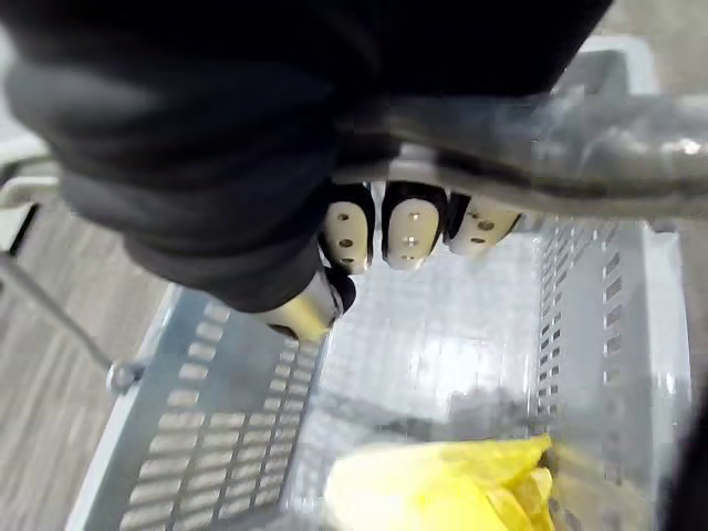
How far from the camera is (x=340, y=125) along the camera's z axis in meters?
0.060

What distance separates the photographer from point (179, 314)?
0.672ft

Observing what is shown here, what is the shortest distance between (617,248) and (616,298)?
0.083 feet

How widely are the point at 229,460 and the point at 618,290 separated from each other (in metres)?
0.273

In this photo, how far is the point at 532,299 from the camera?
320mm

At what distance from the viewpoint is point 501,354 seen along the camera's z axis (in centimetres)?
31.5

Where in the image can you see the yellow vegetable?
(448, 491)

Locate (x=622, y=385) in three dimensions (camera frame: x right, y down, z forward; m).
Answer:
(0.122, 0.047, 0.146)

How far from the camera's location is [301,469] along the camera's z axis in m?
0.328

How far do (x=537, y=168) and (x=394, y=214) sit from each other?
0.130 feet

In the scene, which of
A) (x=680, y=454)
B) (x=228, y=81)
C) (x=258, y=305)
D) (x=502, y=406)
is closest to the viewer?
(x=228, y=81)

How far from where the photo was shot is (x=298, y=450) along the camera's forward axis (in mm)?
335

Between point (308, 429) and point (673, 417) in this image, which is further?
point (308, 429)

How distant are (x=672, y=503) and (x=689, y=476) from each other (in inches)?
0.46

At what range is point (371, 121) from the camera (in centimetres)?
6.0

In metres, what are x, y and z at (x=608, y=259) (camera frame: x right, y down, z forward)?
(0.139, -0.010, 0.175)

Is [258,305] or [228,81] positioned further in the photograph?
[258,305]

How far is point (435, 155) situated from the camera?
0.063 m
